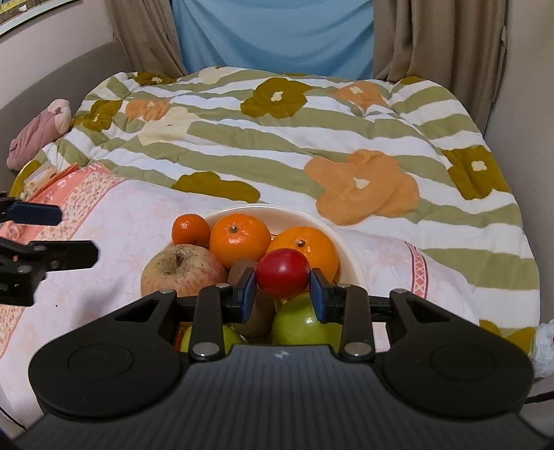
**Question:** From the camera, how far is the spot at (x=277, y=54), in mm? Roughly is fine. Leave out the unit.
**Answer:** 1229

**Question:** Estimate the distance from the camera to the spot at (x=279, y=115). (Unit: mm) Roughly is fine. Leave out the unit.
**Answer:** 775

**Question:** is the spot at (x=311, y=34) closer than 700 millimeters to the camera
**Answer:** No

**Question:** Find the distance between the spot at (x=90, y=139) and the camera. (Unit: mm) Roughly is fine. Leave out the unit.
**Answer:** 831

